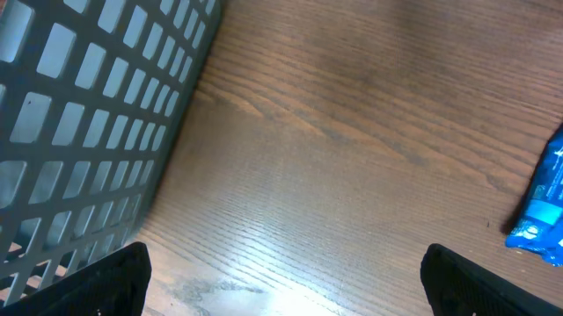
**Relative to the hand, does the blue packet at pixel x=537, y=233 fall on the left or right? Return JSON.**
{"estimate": "right"}

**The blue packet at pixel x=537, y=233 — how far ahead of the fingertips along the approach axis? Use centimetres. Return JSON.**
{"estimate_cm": 13.8}

